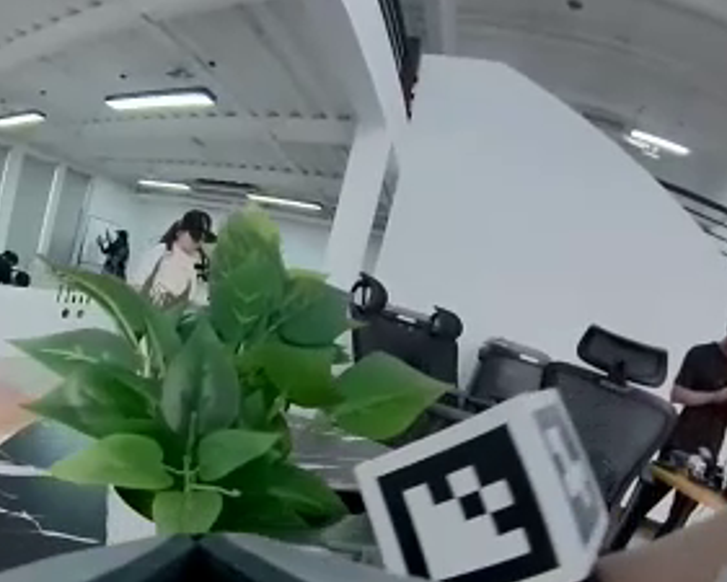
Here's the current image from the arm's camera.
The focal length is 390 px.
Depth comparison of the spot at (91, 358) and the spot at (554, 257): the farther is the spot at (554, 257).
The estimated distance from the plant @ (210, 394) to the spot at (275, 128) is 4.1 m.
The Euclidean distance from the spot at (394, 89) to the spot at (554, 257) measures 2.1 m.
